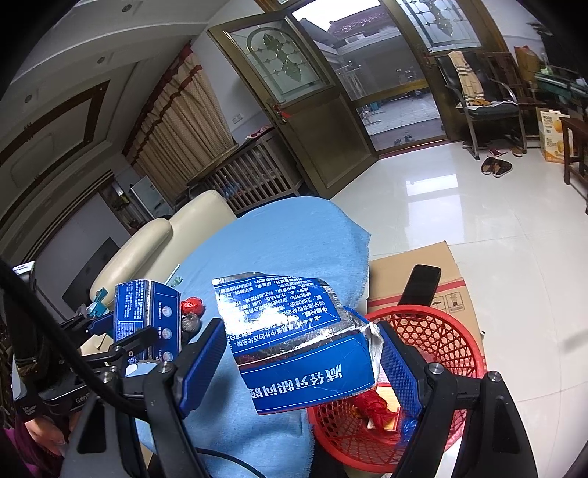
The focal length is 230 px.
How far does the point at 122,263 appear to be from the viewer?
2.457 feet

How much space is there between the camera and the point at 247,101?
2258 millimetres

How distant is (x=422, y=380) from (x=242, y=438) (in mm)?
267

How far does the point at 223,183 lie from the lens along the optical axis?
2481 millimetres

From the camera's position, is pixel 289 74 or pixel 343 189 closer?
pixel 289 74

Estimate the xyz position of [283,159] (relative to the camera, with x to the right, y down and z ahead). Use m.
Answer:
(-0.144, -0.997, 2.102)

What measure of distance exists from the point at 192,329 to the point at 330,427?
353 mm

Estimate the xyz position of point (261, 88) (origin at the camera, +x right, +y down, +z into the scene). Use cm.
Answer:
(-30.3, -141.3, 147.2)

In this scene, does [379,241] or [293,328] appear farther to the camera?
[379,241]

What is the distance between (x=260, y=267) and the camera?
0.520m

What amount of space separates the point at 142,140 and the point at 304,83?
3.365 metres

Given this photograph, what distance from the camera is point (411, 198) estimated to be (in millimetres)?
1464

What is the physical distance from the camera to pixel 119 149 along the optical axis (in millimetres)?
3294

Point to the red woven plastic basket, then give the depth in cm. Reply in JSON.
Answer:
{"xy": [441, 338], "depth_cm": 26.7}

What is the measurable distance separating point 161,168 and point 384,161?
3.800m

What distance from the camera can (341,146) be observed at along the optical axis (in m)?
2.019

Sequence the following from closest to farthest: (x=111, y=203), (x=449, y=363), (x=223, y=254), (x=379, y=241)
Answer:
(x=449, y=363) < (x=223, y=254) < (x=379, y=241) < (x=111, y=203)

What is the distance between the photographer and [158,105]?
2455 millimetres
